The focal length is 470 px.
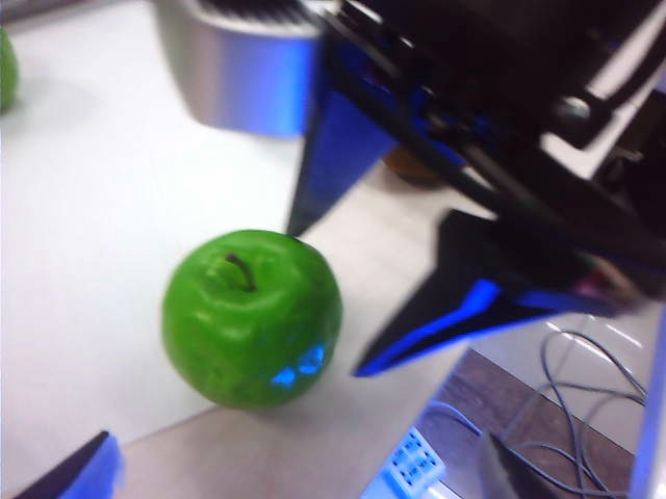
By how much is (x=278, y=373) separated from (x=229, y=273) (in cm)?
4.5

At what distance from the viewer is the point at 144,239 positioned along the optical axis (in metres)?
0.29

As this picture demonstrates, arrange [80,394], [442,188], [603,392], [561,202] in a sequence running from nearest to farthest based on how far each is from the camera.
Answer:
[561,202] → [80,394] → [442,188] → [603,392]

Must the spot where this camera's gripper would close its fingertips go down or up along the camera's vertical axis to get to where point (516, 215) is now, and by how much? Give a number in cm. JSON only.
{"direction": "up", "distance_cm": 4.6}

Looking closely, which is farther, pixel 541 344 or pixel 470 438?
pixel 541 344

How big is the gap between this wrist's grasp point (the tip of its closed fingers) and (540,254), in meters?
0.07

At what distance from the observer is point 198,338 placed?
0.18 metres

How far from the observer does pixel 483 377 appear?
111.6 cm

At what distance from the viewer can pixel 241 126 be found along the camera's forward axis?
0.09 meters

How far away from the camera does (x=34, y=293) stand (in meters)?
0.26

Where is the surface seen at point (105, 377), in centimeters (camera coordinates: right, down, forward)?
(-11.7, 6.3, 23.4)

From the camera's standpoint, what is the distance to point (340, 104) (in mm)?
182

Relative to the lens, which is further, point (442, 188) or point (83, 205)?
point (442, 188)

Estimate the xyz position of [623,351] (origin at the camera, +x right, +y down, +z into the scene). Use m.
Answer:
(0.707, 0.254, 1.193)

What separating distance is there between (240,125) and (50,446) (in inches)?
7.80

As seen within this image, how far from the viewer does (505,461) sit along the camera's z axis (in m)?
0.09

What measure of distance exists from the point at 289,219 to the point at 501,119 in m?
0.11

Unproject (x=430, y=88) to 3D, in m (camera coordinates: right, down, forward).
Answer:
(0.026, -0.048, 0.141)

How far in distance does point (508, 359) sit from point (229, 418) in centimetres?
105.2

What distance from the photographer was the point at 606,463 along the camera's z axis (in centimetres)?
101.6

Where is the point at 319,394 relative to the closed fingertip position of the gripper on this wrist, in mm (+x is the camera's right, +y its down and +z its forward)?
(-2, 34, 142)

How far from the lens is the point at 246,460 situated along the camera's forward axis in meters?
0.21

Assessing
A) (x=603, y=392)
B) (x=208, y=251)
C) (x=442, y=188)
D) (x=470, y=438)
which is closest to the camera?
(x=208, y=251)

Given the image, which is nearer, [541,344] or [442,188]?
[442,188]

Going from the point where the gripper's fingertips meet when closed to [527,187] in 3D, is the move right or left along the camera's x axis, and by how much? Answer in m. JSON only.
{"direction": "right", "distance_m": 0.057}

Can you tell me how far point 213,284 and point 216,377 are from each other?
0.04 metres

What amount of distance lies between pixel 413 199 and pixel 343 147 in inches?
5.86
